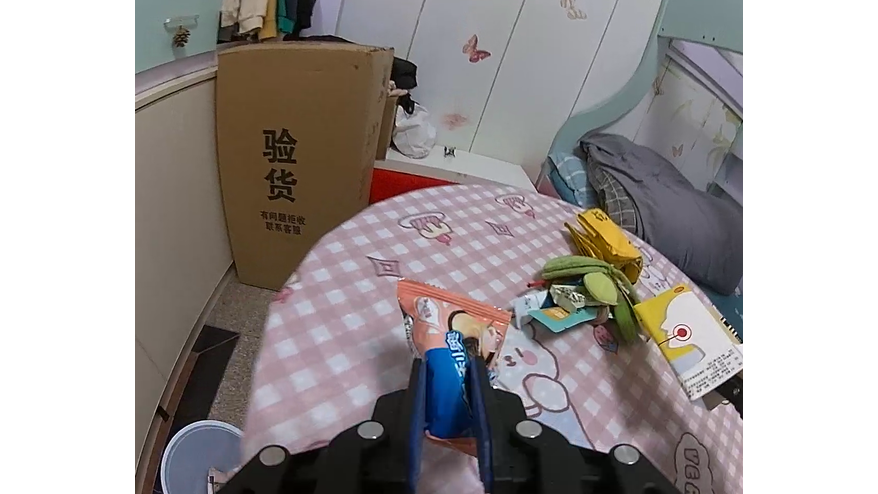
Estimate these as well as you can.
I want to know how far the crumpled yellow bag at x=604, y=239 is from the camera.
11.9 inches.
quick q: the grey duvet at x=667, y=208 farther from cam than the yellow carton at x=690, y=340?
Yes.
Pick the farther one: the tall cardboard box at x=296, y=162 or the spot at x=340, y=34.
The spot at x=340, y=34.
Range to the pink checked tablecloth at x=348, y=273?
9.0 inches.
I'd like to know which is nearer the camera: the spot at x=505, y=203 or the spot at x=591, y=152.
The spot at x=505, y=203.
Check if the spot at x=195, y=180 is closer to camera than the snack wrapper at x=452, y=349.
No.
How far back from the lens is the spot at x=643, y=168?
43.7 inches.
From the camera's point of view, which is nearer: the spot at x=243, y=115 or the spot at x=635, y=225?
The spot at x=243, y=115.
